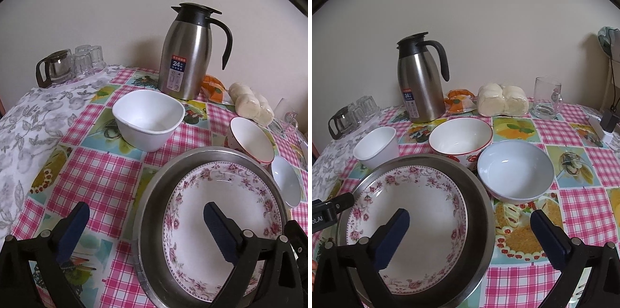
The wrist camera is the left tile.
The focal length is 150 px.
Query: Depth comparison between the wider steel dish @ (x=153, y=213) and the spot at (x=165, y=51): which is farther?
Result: the spot at (x=165, y=51)
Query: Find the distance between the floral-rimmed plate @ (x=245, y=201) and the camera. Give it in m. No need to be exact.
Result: 0.18m
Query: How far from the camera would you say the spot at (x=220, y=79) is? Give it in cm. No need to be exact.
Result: 47cm
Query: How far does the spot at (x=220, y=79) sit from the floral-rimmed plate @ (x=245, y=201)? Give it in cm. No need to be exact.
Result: 48cm
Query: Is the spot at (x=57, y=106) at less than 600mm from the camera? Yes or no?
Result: yes
